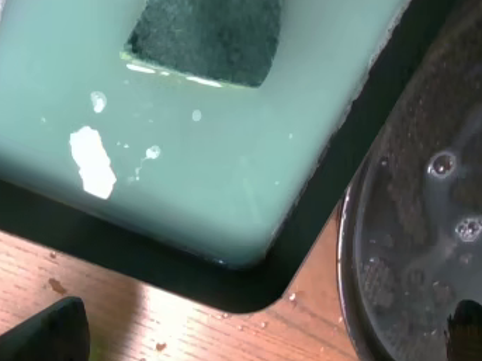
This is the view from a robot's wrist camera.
TCP correction for the dark green sponge at column 204, row 35: left 1.1 inches, then up 1.3 inches
remaining stroke from fingertips to the dark green sponge at column 204, row 35: 5.2 inches
